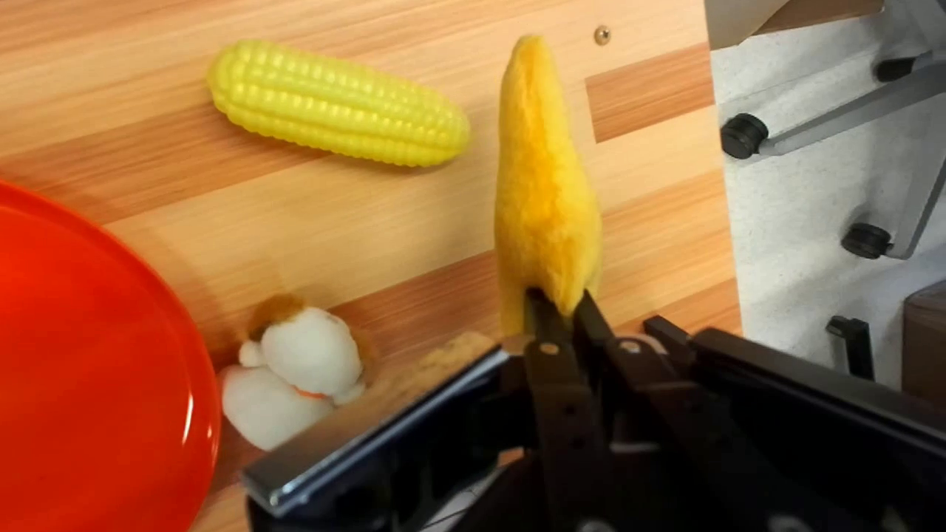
the corn overall length - 8.9 centimeters
the corn breadth - 3.1 centimeters
the yellow-orange carrot plushie at <547, 202> z-depth - 16.0 centimeters
farther item, the corn vs the round orange plate - the round orange plate
